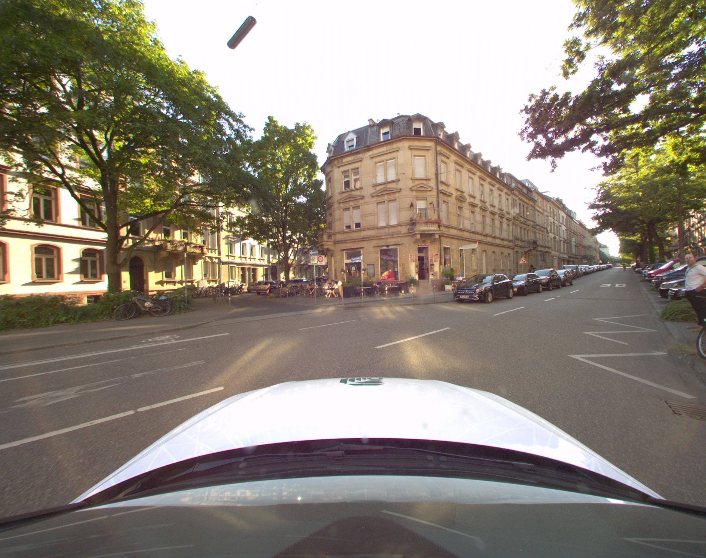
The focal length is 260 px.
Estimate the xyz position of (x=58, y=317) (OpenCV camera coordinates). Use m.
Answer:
(-11.41, 1.49, 10.06)

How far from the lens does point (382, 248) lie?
2246 cm

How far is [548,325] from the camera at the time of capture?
7418mm

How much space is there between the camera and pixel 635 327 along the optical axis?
694 cm

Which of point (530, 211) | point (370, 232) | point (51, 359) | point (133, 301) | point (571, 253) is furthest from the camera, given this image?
point (571, 253)

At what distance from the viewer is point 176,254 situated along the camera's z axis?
2672cm

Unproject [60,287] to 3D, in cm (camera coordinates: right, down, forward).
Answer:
(-2002, 67, 1775)

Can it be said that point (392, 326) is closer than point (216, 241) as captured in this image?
Yes

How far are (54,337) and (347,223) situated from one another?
19260mm

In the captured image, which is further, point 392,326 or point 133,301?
point 133,301

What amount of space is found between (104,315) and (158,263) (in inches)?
640

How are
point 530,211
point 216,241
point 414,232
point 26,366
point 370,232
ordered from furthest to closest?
1. point 530,211
2. point 216,241
3. point 370,232
4. point 414,232
5. point 26,366

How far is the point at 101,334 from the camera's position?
28.5 feet

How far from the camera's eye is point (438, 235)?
20.7 metres

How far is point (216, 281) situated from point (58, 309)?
22.7 metres

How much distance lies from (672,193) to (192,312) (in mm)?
29143

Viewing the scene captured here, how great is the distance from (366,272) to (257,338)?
16.5 metres

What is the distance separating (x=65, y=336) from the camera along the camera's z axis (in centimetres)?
851

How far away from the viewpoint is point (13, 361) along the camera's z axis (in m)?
6.05

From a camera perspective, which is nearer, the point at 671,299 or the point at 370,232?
the point at 671,299

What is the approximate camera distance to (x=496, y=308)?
36.7ft

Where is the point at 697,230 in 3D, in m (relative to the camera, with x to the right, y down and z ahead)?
(65.84, -8.89, 51.28)

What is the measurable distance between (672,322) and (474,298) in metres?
6.77
